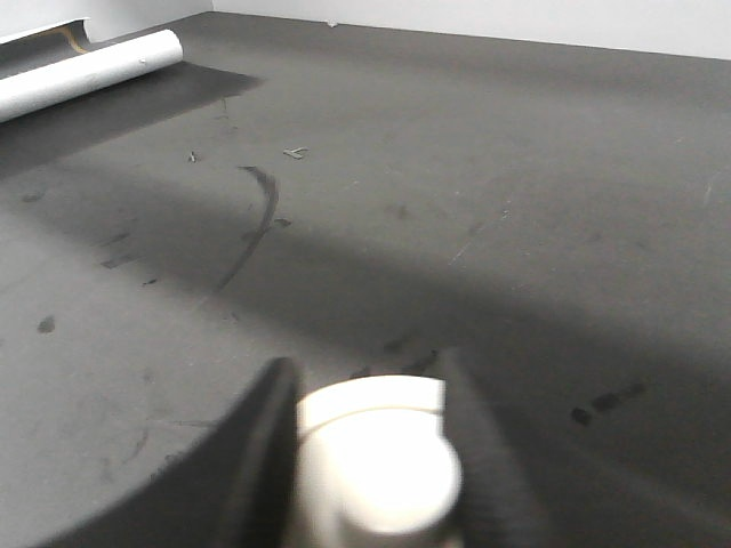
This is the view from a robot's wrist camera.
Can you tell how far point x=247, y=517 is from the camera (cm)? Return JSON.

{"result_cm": 6.6}

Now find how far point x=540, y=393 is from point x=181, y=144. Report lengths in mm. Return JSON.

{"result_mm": 367}

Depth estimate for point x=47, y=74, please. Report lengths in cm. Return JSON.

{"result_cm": 54.8}

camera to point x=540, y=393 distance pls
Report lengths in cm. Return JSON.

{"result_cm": 23.9}

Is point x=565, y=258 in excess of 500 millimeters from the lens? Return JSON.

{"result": false}

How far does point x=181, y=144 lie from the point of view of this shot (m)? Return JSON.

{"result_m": 0.480}

